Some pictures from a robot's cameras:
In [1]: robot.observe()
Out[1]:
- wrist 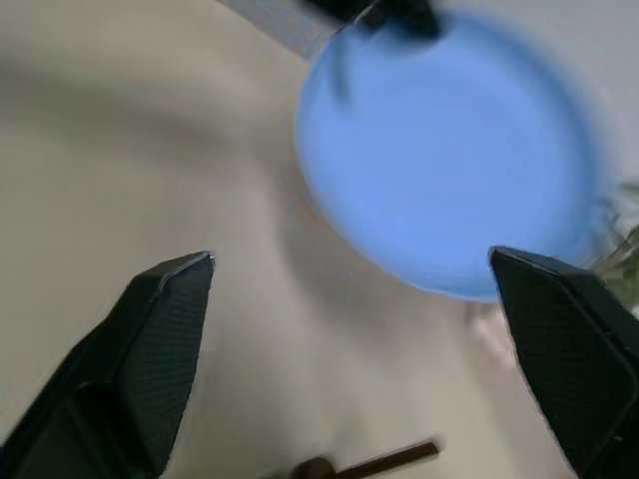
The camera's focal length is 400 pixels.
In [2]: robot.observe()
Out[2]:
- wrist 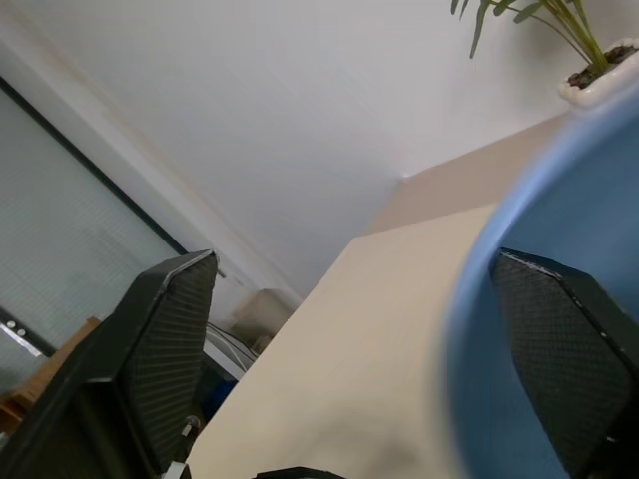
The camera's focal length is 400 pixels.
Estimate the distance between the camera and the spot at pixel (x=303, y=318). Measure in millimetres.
721 mm
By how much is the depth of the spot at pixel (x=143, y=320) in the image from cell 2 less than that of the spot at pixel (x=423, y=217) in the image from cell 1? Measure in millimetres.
182 mm
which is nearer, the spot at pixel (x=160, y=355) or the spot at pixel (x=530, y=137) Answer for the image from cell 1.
the spot at pixel (x=160, y=355)
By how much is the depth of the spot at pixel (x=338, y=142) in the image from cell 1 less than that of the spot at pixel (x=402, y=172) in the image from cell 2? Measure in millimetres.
620 mm
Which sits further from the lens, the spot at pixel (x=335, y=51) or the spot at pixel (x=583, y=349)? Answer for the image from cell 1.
the spot at pixel (x=335, y=51)
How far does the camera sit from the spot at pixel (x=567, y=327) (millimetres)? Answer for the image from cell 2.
70 mm
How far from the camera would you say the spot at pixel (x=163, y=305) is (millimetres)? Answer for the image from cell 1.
71 mm
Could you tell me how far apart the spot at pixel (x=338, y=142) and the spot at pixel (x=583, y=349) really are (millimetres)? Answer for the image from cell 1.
206 mm
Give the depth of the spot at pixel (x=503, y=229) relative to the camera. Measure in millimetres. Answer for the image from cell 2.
90 mm
